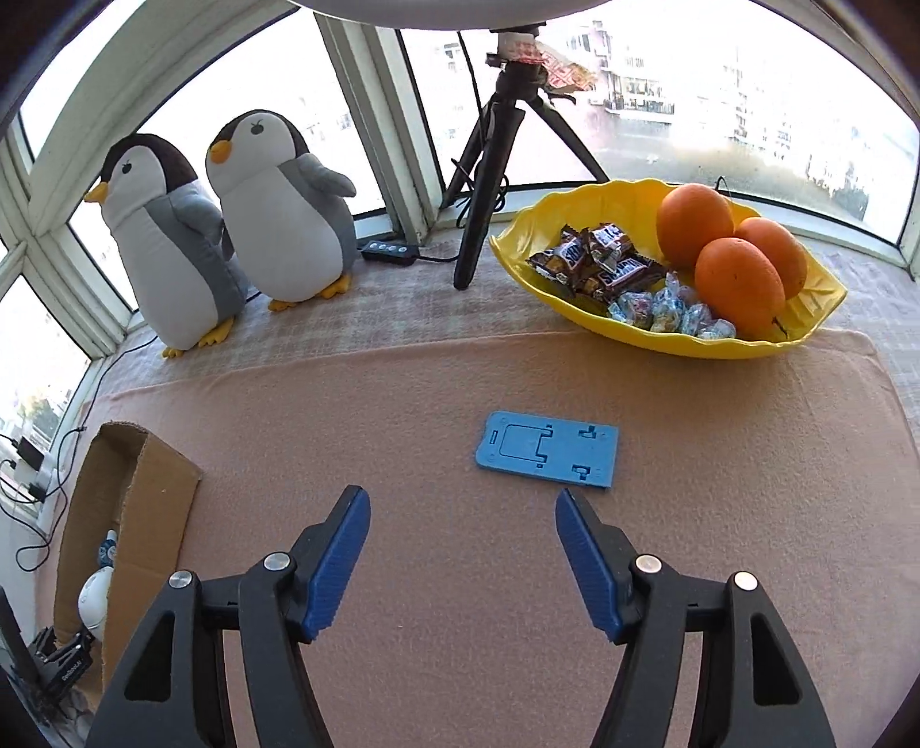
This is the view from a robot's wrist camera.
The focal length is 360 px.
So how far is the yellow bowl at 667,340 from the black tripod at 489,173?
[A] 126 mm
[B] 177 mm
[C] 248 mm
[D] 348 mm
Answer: [B]
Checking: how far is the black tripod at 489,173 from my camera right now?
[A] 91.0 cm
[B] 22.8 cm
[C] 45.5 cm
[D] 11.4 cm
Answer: [B]
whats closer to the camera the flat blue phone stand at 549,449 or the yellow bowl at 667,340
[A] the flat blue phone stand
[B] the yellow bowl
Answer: [B]
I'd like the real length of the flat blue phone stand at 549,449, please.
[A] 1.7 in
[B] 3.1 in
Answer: [B]
